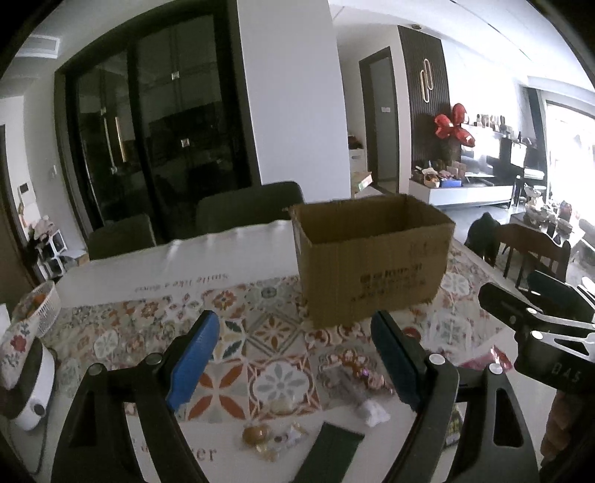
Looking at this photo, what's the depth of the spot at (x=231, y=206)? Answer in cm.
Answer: 71.3cm
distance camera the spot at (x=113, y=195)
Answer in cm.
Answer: 131.5cm
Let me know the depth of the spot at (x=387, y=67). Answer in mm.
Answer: 2077mm
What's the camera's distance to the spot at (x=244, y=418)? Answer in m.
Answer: 0.222m
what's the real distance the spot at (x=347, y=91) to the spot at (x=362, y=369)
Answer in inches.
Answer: 161.0in
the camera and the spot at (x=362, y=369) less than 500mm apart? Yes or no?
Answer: Yes
